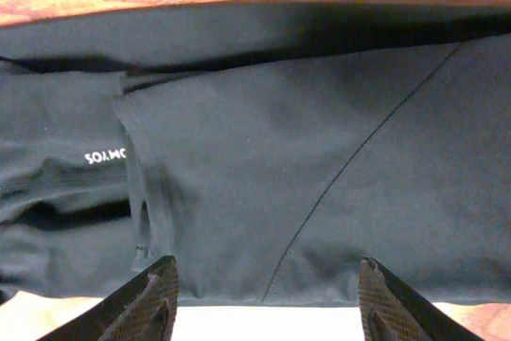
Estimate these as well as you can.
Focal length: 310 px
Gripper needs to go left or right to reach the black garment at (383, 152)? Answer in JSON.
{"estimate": "right"}
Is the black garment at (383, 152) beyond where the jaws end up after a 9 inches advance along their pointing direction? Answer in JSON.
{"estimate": false}
